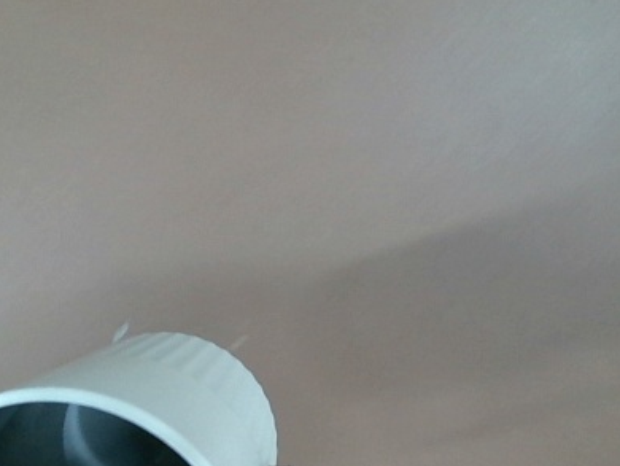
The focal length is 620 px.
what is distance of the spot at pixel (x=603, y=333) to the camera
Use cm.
32.4 cm
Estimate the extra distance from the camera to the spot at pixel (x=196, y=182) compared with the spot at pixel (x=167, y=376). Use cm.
17.6 cm
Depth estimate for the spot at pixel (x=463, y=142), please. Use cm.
32.3 cm
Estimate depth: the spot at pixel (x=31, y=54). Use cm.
33.1 cm
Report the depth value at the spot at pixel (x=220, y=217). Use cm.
33.1 cm
